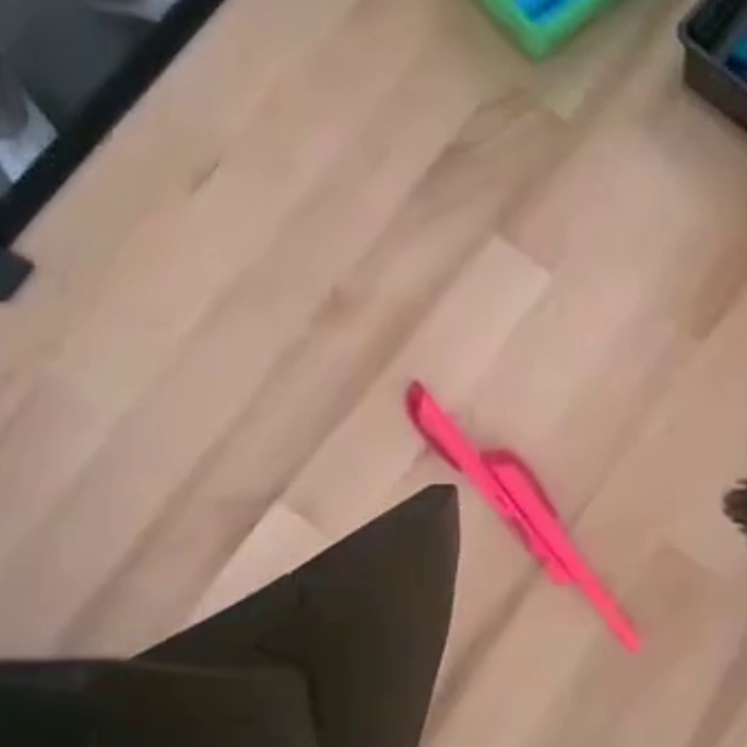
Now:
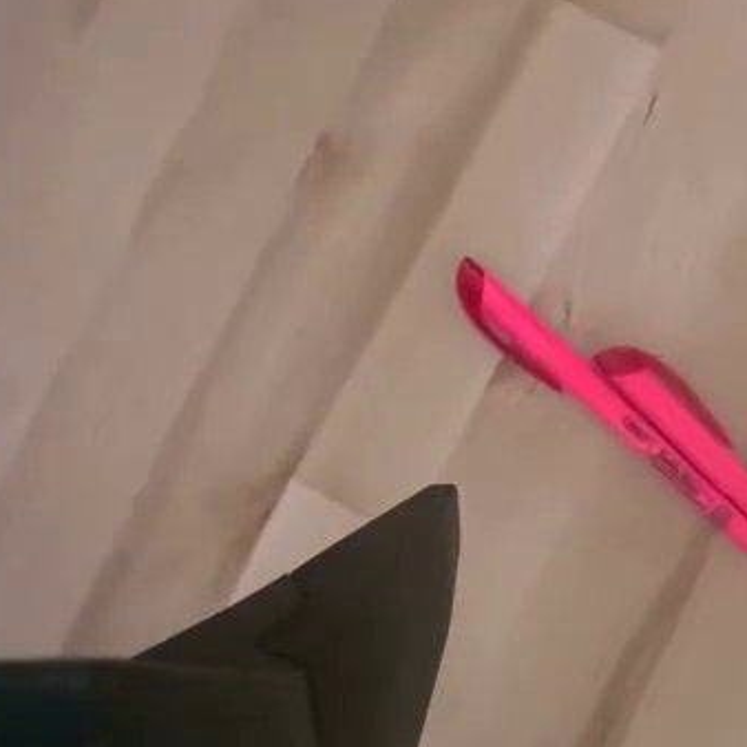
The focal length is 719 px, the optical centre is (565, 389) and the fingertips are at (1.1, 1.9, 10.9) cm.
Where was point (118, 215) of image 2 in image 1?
[190, 313]
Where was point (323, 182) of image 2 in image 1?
[330, 316]
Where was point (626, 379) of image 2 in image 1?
[500, 468]
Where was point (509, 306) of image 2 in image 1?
[435, 413]
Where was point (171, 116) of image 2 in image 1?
[238, 256]
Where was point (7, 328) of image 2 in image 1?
[100, 372]
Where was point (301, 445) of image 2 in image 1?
[286, 481]
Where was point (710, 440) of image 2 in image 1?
[546, 513]
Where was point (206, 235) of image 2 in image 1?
[247, 336]
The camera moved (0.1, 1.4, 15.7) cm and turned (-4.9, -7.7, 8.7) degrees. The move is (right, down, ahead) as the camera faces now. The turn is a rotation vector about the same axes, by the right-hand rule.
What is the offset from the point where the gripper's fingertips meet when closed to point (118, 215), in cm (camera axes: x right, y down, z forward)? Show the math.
In image 1: (190, 313)
Lens distortion: small
Without the rotation = (190, 313) rotated by (4.9, 7.7, -8.7) degrees = (291, 305)
Shift in x = 291 - 118 = 173 px
Pixels from centre = 291 - 565 = -274 px
Depth = (focal length * move right - pixels from centre * move ahead) / shift = (719 * 0.1 - (-274) * 15.7) / 173 = (71.9 - (-4301.8)) / 173 = 4373.7 / 173 = 25.3 cm
Right of the camera ≈ -15.9 cm
Down from the camera ≈ -6.2 cm
From the fingertips = (right, down, depth) - fingertips = (-15.9, -6.2, 25.3) - (1.1, 1.9, 10.9) = (-17.0, -8.1, 14.4) cm
Would closing now pinch that exact spot? no
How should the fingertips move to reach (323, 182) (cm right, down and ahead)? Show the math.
In image 1: (330, 316)
Lens distortion: small
Without the rotation = (330, 316) rotated by (4.9, 7.7, -8.7) degrees = (418, 285)
Shift in y = 285 - 182 = 103 px
Pixels from centre = 285 - 389 = -104 px
Depth = (focal length * move down - pixels from centre * move ahead) / shift = (719 * 1.4 - (-104) * 15.7) / 103 = (1006.6 - (-1632.8)) / 103 = 2639.4 / 103 = 25.6 cm
Right of the camera = (x - centre x) * depth / focal length = (323 - 565) * 25.6 / 719 = -8.6 cm
Down from the camera = (y - centre y) * depth / focal length = (182 - 389) * 25.6 / 719 = -7.4 cm
From the fingertips = (right, down, depth) - fingertips = (-8.6, -7.4, 25.6) - (1.1, 1.9, 10.9) = (-9.7, -9.3, 14.7) cm
Would closing now pinch that exact spot? no
